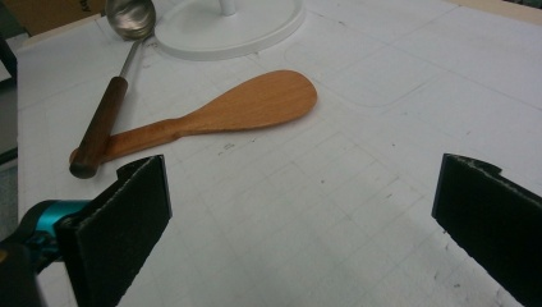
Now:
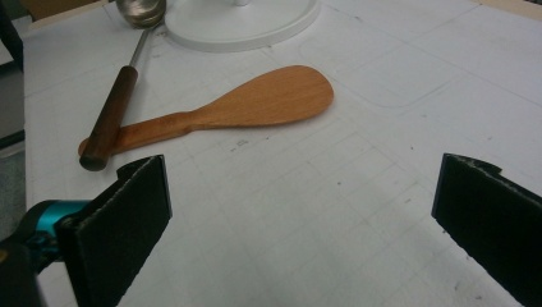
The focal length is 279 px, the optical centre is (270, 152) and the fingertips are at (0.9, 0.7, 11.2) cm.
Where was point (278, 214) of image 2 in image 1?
[263, 213]
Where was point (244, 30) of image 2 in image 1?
[232, 38]
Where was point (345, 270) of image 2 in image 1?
[329, 264]
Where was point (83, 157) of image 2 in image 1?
[73, 166]
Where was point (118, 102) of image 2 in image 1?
[108, 112]
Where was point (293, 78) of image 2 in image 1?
[278, 82]
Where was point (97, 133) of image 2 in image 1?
[87, 142]
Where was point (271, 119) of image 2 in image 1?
[257, 122]
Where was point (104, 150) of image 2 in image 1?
[94, 158]
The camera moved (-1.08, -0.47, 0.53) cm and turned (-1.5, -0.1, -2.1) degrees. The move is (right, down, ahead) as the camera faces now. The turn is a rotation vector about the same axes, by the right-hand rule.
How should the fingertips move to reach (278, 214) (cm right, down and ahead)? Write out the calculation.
Same point in image 1: (263, 213)
Lens distortion: small
With the camera's turn undone = (263, 213) rotated by (1.5, 0.1, 2.1) degrees = (261, 205)
Parallax in x = 261 − 278 = -17 px
Pixels from centre = 261 − 270 = -9 px
Depth = (focal length × move right − pixels from centre × move ahead) ÷ parallax = (279 × (-1.08) − (-9) × 0.53) ÷ (-17) = (-301.32 − (-4.77)) ÷ (-17) = -296.55 ÷ (-17) = 17.4 cm
Right of the camera = (x − centre x) × depth ÷ focal length = (278 − 270) × 17.4 ÷ 279 = 0.5 cm
Down from the camera = (y − centre y) × depth ÷ focal length = (214 − 152) × 17.4 ÷ 279 = 3.9 cm
From the fingertips = (right, down, depth) − fingertips = (0.5, 3.9, 17.4) − (0.9, 0.7, 11.2) = (-0.4, 3.2, 6.2) cm
Would closing now pinch that exact spot? no
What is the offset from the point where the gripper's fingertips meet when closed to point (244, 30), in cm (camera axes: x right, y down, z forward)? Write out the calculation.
Same point in image 1: (232, 38)
Lens distortion: small
With the camera's turn undone = (232, 38) rotated by (1.5, 0.1, 2.1) degrees = (236, 28)
Parallax in x = 236 − 244 = -8 px, too small to triangulate
Estimated depth ≈ 32.8 cm
Right of the camera ≈ -3.1 cm
Down from the camera ≈ -14.5 cm
From the fingertips = (right, down, depth) − fingertips = (-3.1, -14.5, 32.8) − (0.9, 0.7, 11.2) = (-4.0, -15.2, 21.6) cm
Would closing now pinch that exact spot? no
